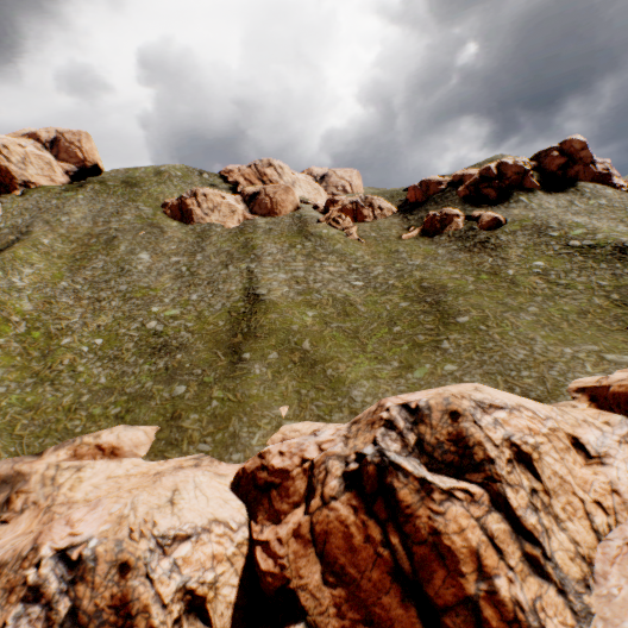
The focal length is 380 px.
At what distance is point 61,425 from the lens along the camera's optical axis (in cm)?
3269

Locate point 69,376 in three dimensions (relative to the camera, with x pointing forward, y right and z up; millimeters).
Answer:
(38127, -23988, -6111)

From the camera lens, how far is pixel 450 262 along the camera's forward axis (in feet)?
157

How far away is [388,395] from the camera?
2942cm

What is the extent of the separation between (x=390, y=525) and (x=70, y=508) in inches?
707

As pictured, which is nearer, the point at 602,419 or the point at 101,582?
the point at 101,582

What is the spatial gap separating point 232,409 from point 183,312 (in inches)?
753

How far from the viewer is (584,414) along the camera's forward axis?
2252cm

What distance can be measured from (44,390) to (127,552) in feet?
86.8

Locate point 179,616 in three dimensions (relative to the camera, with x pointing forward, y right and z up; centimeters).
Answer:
(1611, -556, -1250)

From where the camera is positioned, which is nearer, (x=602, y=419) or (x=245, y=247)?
(x=602, y=419)

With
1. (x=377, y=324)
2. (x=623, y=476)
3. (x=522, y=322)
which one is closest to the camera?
(x=623, y=476)

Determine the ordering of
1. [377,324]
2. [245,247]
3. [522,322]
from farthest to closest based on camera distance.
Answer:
[245,247] → [377,324] → [522,322]

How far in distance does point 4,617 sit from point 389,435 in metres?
17.1

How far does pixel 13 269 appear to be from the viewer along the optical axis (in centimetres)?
5053

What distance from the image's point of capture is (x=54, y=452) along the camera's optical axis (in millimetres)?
27516

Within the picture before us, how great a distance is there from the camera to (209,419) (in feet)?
99.4

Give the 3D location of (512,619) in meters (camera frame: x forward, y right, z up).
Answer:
(13.98, 7.26, -11.15)

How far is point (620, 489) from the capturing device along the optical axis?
18035 millimetres

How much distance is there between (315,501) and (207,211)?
202 feet

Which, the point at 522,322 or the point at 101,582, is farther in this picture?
the point at 522,322

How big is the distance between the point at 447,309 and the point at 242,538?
27.9m

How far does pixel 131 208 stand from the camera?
238 ft
